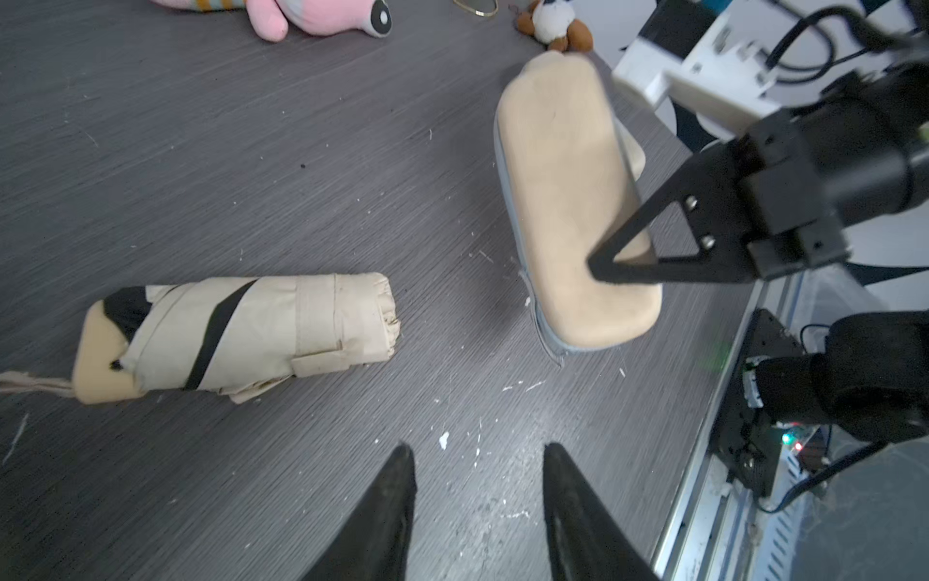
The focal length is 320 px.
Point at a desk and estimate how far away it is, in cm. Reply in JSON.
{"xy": [251, 151], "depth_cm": 27.4}
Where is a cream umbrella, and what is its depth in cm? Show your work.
Pixel: (241, 337)
Endpoints: (197, 282), (201, 390)
Apparent size = √((201 − 197)² + (390 − 282)²) = 108 px
Real size ≈ 5.9 cm
Depth = focal length × real size ÷ apparent size = 320 × 5.9 ÷ 108 = 17.5 cm
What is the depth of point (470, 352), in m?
0.28
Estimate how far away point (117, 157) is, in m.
0.24
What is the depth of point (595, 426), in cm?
29.3
